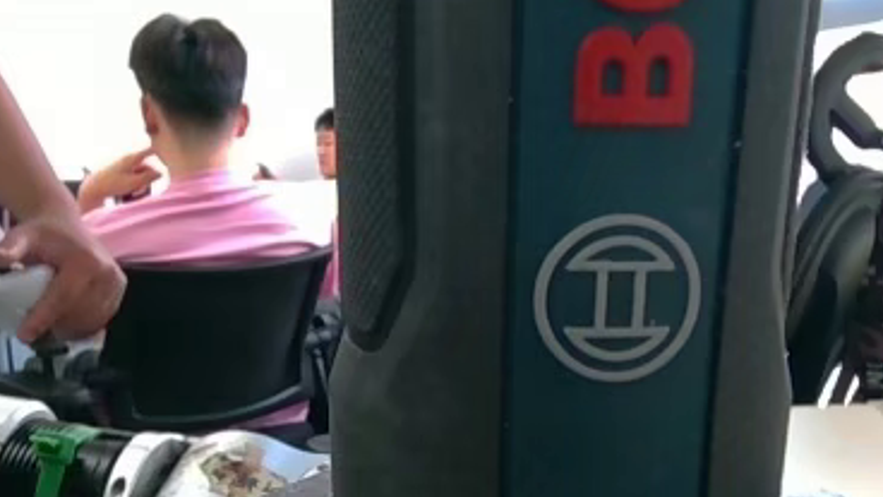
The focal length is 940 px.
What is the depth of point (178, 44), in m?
1.46
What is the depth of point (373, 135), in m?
0.07
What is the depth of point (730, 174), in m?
0.06
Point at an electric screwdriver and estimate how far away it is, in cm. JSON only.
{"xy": [577, 1], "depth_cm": 6.0}
